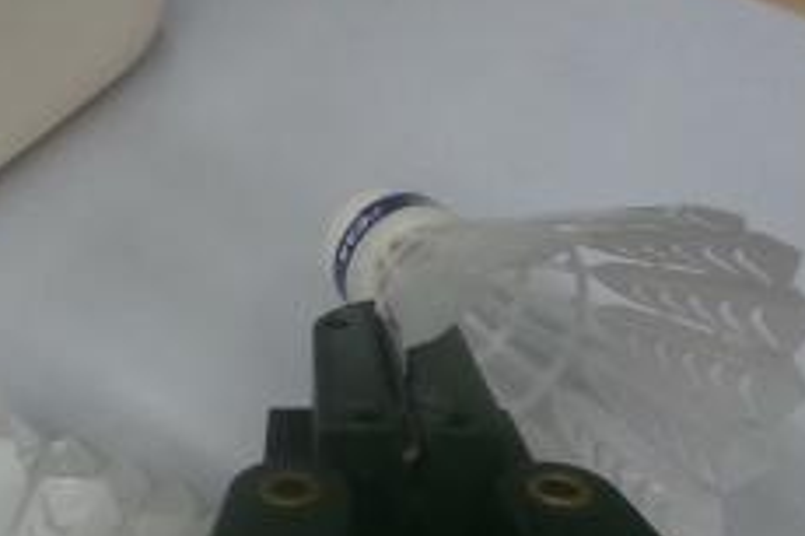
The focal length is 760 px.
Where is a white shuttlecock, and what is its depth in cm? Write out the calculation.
Pixel: (635, 320)
Opposite edges: (413, 193), (774, 421)
Size in the image = √((774 − 413)² + (421 − 193)²) = 427 px
True size ≈ 7.9 cm
Depth = focal length × true size / size in the image = 760 × 7.9 / 427 = 14.1 cm
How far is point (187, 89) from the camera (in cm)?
20.6
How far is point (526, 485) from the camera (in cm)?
7.1
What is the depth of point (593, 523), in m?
0.066
